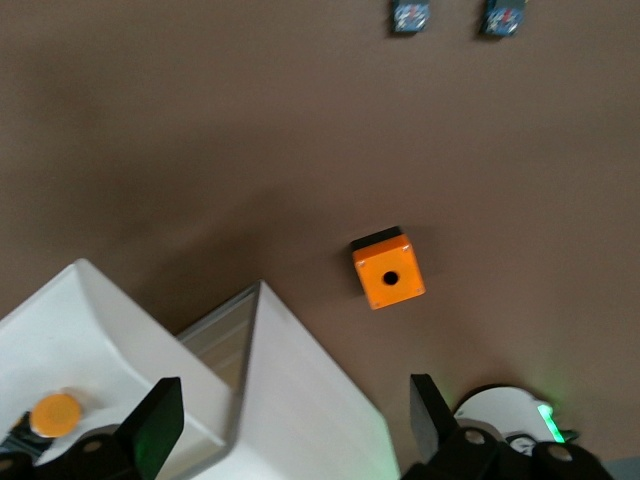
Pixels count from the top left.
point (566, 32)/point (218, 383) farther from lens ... point (566, 32)
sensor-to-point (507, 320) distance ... 61.0 cm
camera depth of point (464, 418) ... 64.0 cm
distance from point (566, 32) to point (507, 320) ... 40.3 cm
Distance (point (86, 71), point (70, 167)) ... 12.3 cm
